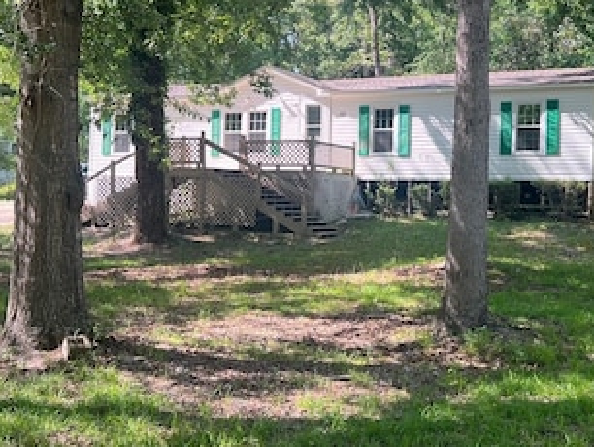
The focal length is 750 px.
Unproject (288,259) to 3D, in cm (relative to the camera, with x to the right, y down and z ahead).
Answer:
(-13, 57, 1228)

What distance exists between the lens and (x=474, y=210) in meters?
6.45

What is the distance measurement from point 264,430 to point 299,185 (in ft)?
42.6

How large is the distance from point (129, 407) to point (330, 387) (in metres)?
1.35

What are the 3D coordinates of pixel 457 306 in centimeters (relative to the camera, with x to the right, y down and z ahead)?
(140, 72, 653)

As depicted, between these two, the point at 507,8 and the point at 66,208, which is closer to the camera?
the point at 66,208

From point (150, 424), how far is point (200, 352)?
181cm

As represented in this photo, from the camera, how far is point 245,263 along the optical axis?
39.1 feet

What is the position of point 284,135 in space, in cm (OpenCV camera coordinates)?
(-34, -253, 2152)

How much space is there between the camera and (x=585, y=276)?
31.2ft

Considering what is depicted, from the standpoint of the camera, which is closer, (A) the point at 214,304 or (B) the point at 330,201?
(A) the point at 214,304

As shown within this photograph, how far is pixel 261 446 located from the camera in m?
4.12

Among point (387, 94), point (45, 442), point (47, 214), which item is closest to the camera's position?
point (45, 442)

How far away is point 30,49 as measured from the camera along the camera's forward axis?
5492 millimetres

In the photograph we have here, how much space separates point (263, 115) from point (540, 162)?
7995 millimetres

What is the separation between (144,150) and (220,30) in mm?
4129

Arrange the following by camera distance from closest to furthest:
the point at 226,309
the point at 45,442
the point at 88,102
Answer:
1. the point at 45,442
2. the point at 226,309
3. the point at 88,102

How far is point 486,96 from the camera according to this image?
6269 millimetres

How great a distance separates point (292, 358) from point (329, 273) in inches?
180

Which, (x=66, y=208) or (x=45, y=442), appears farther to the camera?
(x=66, y=208)

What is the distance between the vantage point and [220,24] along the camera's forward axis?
413 inches

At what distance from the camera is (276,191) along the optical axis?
1693cm

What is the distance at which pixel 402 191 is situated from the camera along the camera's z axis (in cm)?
2022
